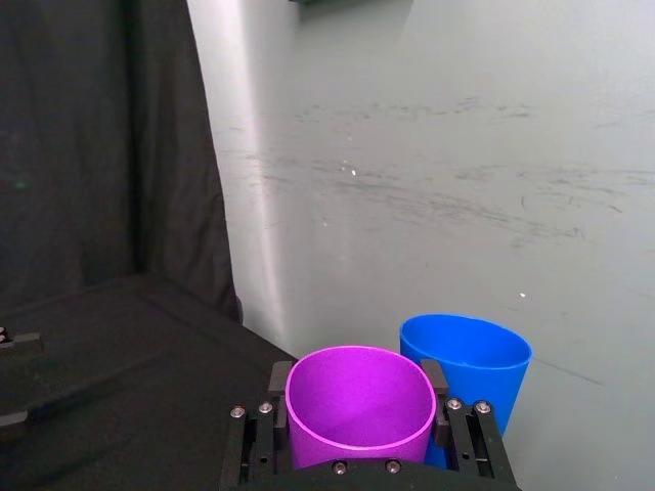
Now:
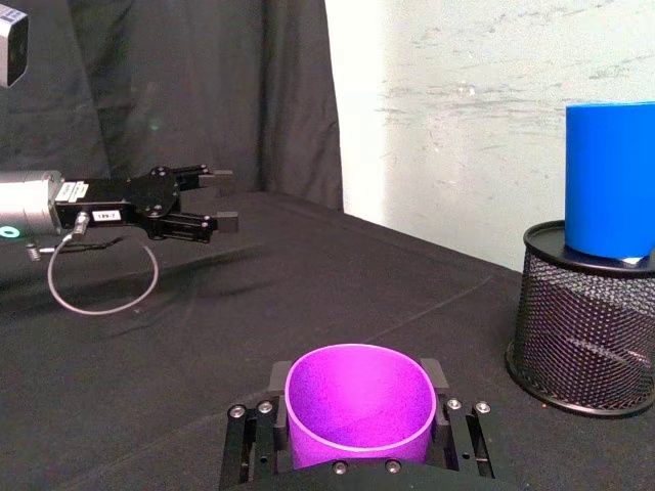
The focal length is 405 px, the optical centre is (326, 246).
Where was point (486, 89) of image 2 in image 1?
[366, 172]
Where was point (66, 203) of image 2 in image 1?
out of view
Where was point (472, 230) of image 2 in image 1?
[364, 308]
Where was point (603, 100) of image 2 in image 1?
[469, 200]
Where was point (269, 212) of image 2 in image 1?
[136, 313]
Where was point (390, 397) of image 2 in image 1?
moved
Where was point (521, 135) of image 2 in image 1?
[400, 222]
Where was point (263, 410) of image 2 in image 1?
on the gripper
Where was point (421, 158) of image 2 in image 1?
[311, 230]
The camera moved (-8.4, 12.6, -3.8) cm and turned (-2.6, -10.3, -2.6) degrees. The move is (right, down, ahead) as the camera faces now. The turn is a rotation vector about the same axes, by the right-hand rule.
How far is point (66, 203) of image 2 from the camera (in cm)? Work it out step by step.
In image 1: out of view, so can't triangulate
Estimated depth ≈ 33.4 cm
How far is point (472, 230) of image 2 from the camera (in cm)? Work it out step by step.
In image 1: (364, 308)
Lens distortion: small
With the camera's turn undone = (364, 308) rotated by (2.6, 10.3, 2.6) degrees = (436, 294)
Shift in y = 294 - 230 = 64 px
Pixels from centre = 294 - 246 = 48 px
Depth = (focal length · move down - pixels from centre · move ahead) / shift = (405 · 12.6 - 48 · (-3.8)) / 64 = (5103 - (-182.4)) / 64 = 5285.4 / 64 = 82.6 cm
